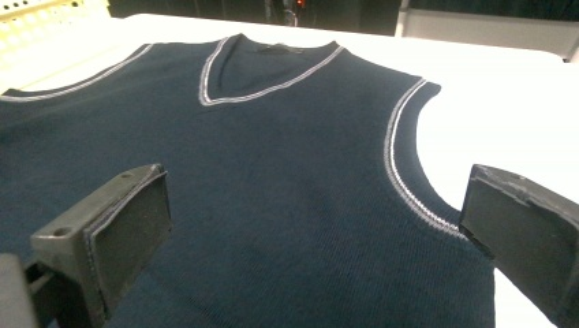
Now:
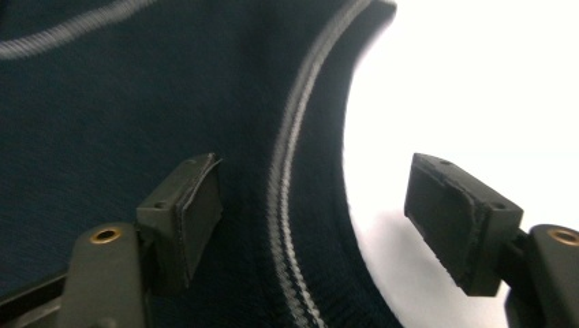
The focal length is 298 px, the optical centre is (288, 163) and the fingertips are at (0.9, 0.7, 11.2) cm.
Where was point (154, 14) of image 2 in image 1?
[305, 86]
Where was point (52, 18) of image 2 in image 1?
[255, 88]
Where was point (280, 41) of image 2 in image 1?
[377, 100]
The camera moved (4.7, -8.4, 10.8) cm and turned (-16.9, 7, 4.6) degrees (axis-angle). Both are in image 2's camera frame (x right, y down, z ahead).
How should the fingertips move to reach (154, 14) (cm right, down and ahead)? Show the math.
In image 1: (305, 86)
Lens distortion: small
With the camera's turn undone = (305, 86) rotated by (16.9, -7, -4.6) degrees = (257, -19)
Disparity in x = 257 − 154 = 103 px
Pixels from centre = 257 − 288 = -31 px
Depth = (focal length × move right − pixels from centre × move ahead) / disparity = (298 × 4.7 − (-31) × 10.8) / 103 = (1400.6 − (-334.8)) / 103 = 1735.4 / 103 = 16.8 cm
Right of the camera ≈ -7.7 cm
Down from the camera ≈ -8.5 cm
From the fingertips = (right, down, depth) − fingertips = (-7.7, -8.5, 16.8) − (0.9, 0.7, 11.2) = (-8.6, -9.2, 5.6) cm
Between the fingers? no
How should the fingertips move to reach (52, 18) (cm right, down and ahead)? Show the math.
In image 1: (255, 88)
Lens distortion: small
With the camera's turn undone = (255, 88) rotated by (16.9, -7, -4.6) degrees = (199, -14)
Disparity in x = 199 − 52 = 147 px
Pixels from centre = 199 − 288 = -89 px
Depth = (focal length × move right − pixels from centre × move ahead) / disparity = (298 × 4.7 − (-89) × 10.8) / 147 = (1400.6 − (-961.2)) / 147 = 2361.8 / 147 = 16.1 cm
Right of the camera ≈ -12.9 cm
Down from the camera ≈ -7.9 cm
From the fingertips = (right, down, depth) − fingertips = (-12.9, -7.9, 16.1) − (0.9, 0.7, 11.2) = (-13.8, -8.6, 4.9) cm
Between the fingers? no
